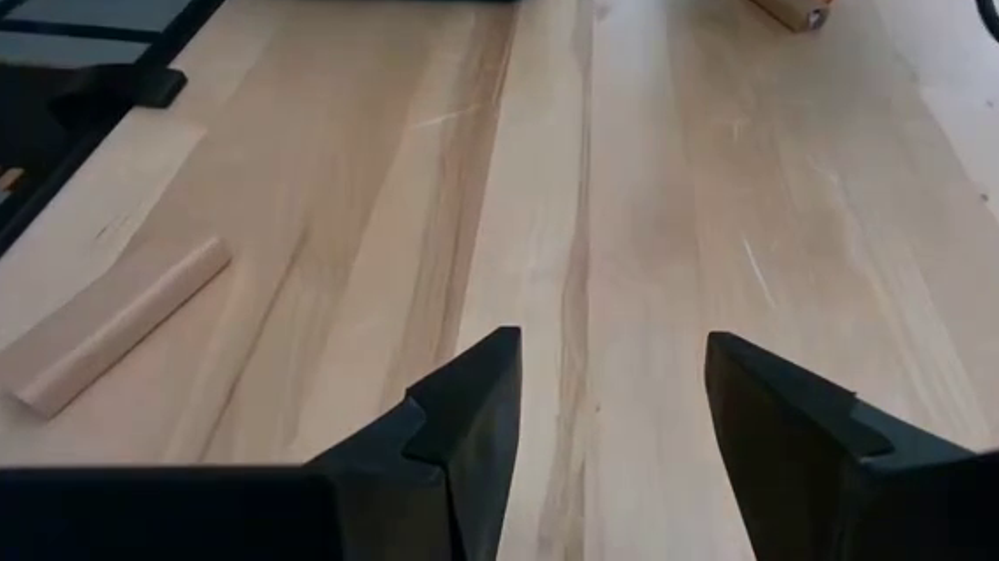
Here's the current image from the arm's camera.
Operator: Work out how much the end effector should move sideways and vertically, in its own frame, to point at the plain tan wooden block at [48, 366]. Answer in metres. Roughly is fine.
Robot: left by 0.18 / down by 0.05
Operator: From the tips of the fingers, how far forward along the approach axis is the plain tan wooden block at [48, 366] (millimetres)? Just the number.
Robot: 62
